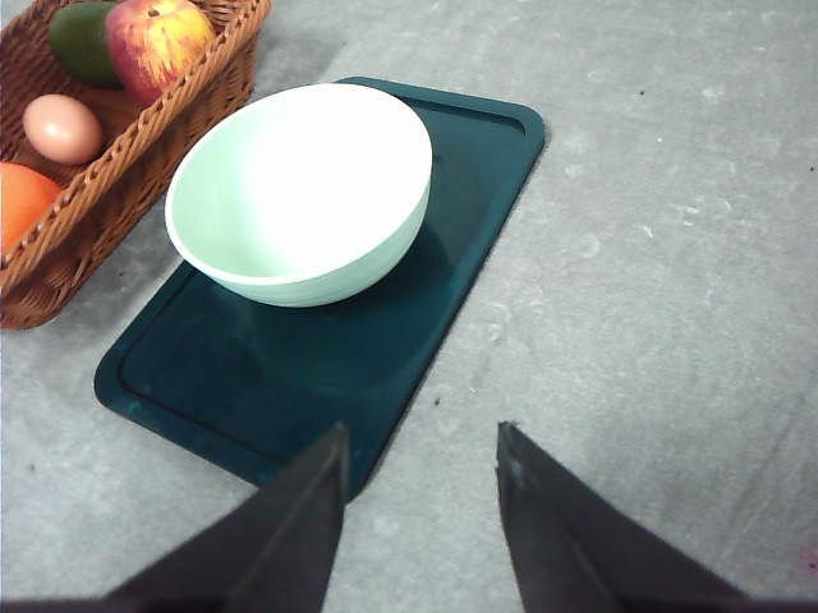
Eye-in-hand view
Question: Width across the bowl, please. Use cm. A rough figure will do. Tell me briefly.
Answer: Looks like 13 cm.

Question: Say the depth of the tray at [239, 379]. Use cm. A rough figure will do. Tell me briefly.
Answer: Somewhere near 29 cm.

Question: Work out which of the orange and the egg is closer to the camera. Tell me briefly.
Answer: The orange sits closer.

